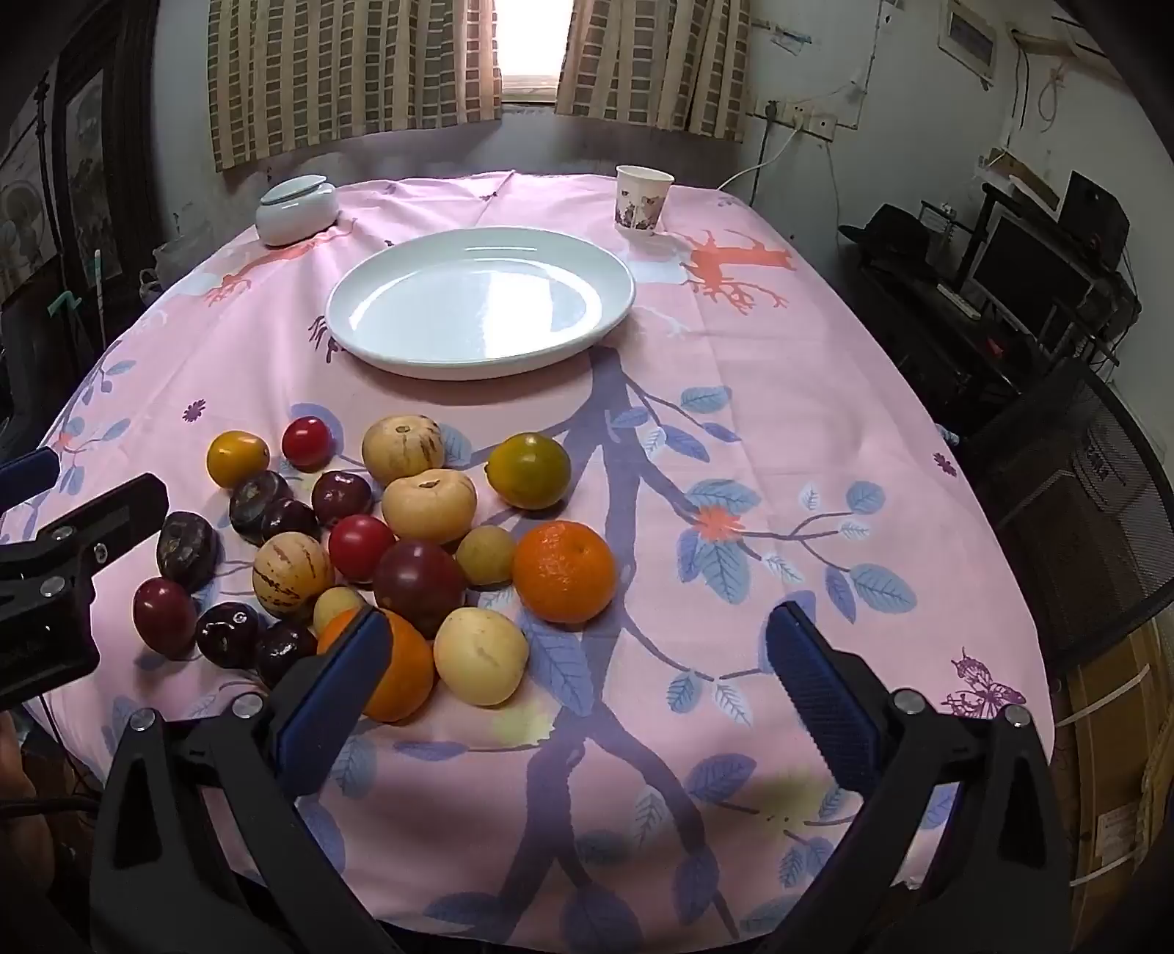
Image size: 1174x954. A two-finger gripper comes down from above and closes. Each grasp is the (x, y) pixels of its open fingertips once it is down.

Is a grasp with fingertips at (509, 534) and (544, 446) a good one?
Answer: Yes

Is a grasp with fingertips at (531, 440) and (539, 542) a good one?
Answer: Yes

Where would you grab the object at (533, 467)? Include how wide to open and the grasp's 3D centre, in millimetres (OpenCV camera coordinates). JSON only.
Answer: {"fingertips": [[475, 474], [585, 481]], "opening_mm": 59, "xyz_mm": [-27, -1, 238]}

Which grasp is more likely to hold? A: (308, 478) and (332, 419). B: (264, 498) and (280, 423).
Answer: A

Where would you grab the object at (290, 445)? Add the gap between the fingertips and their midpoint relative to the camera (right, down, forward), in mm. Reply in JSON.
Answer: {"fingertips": [[280, 437], [347, 458]], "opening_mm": 62, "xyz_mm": [-165, -20, 240]}

